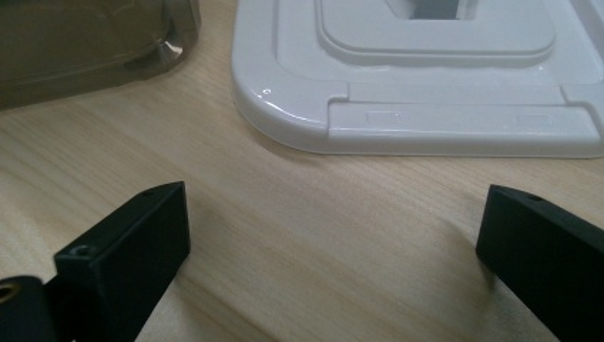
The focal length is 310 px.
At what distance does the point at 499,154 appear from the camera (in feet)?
0.363

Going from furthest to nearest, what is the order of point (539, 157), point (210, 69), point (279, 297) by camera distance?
1. point (210, 69)
2. point (539, 157)
3. point (279, 297)

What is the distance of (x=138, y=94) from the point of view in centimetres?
12.7

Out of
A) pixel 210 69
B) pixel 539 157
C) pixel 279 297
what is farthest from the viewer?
pixel 210 69

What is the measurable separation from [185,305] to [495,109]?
0.122m

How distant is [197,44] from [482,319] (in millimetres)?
150

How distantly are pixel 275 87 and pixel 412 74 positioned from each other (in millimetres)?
55

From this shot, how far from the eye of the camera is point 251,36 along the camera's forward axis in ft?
0.407

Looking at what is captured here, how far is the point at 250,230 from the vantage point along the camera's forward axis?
10.1cm

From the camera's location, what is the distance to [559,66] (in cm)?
12.4

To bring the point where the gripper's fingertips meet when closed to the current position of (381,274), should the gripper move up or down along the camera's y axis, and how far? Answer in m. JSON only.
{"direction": "down", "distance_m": 0.025}

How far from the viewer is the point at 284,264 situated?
0.096 metres

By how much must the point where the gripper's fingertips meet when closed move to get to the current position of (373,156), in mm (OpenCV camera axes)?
(18, -12, 1)

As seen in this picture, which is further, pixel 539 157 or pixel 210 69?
pixel 210 69

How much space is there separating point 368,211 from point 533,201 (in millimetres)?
46

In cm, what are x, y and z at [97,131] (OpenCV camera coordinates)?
(-7.9, -1.5, 11.9)

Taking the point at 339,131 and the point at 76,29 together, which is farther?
the point at 76,29

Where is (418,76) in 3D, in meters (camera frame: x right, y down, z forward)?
(0.046, -0.037, 0.122)

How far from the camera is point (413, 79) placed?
0.121 metres

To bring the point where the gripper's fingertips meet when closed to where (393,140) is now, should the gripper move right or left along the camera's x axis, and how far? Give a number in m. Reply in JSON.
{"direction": "right", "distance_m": 0.023}

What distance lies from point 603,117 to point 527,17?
0.176 feet

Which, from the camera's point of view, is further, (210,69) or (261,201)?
(210,69)

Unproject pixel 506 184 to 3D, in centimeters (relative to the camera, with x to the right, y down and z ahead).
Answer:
(7.2, 0.5, 10.7)

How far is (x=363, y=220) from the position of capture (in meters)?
0.102

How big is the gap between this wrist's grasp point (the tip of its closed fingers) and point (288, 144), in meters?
0.021

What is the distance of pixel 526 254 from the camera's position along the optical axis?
0.068 meters

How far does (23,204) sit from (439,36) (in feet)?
0.545
